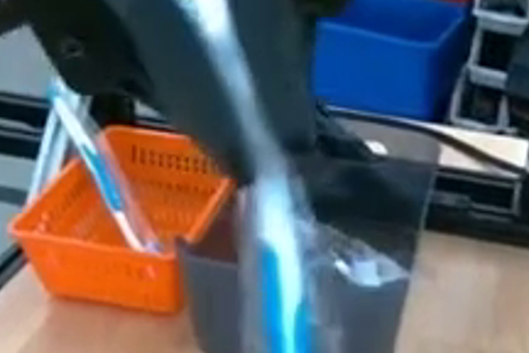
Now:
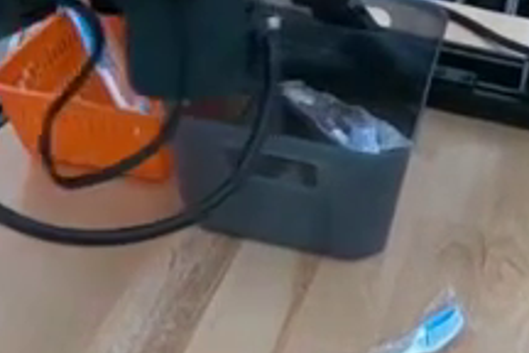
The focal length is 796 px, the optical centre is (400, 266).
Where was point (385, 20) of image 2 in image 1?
[382, 151]
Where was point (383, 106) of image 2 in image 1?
[382, 237]
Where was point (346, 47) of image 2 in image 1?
[345, 178]
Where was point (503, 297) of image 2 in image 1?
out of view
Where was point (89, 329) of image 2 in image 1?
out of view
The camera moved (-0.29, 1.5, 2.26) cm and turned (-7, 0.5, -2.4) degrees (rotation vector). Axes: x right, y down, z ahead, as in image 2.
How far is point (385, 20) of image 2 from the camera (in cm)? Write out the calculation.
Match in image 1: (382, 151)
Lens distortion: small
With the camera's turn undone = (382, 151) rotated by (7, -0.5, 2.4) degrees = (382, 49)
Disparity in y = 49 - 20 = 29 px
Pixels from centre = 49 - 266 = -217 px
Depth = (focal length · move down - pixels from centre · move ahead) / disparity = (796 · 1.5 - (-217) · 2.26) / 29 = (1194 - (-490.42)) / 29 = 1684.42 / 29 = 58.1 cm
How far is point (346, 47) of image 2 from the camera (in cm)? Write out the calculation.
Match in image 1: (345, 178)
Lens distortion: small
With the camera's turn undone = (345, 178) rotated by (7, -0.5, 2.4) degrees = (343, 75)
Disparity in y = 75 - 47 = 28 px
Pixels from centre = 75 - 266 = -191 px
Depth = (focal length · move down - pixels from centre · move ahead) / disparity = (796 · 1.5 - (-191) · 2.26) / 28 = (1194 - (-431.66)) / 28 = 1625.66 / 28 = 58.1 cm
